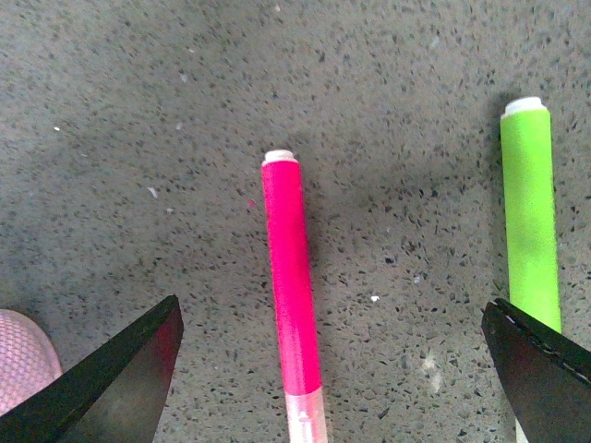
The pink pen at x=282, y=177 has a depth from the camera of 0.146 m.
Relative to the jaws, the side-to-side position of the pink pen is 0.013 m to the left.
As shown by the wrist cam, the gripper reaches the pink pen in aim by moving up.
